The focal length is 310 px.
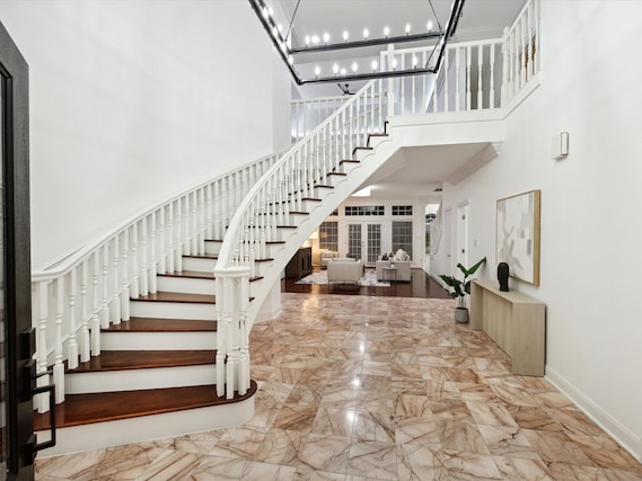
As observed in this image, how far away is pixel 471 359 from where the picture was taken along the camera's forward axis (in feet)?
10.8

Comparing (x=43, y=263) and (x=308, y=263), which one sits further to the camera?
(x=308, y=263)

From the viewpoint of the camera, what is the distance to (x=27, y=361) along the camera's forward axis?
93cm

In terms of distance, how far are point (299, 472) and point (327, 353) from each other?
1806mm

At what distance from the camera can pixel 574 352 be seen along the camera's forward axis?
2.44m

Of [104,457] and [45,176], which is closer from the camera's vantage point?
[104,457]

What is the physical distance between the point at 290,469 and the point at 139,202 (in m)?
2.77

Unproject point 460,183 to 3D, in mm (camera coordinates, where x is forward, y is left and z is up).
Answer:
(6073, -2777, 1135)

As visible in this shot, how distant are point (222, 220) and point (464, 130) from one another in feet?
11.1

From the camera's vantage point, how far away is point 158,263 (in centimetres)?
329

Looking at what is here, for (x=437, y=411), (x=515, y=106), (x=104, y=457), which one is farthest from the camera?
(x=515, y=106)

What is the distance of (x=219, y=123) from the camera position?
439cm

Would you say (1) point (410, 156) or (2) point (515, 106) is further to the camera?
(1) point (410, 156)

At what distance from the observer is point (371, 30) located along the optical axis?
650cm

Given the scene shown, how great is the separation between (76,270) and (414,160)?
4.59m

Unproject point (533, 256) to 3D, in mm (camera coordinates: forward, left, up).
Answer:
(3025, -2118, -158)

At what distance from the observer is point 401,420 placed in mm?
2248

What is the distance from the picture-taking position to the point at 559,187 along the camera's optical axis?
2628 millimetres

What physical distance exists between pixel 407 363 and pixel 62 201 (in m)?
3.39

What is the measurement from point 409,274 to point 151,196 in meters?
6.98

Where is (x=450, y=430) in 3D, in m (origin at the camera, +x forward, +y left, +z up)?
(2.11, -0.90, -1.31)

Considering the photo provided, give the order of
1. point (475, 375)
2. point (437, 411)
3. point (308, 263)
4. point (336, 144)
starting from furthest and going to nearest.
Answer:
1. point (308, 263)
2. point (336, 144)
3. point (475, 375)
4. point (437, 411)

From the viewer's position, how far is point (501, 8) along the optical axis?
4.99 metres
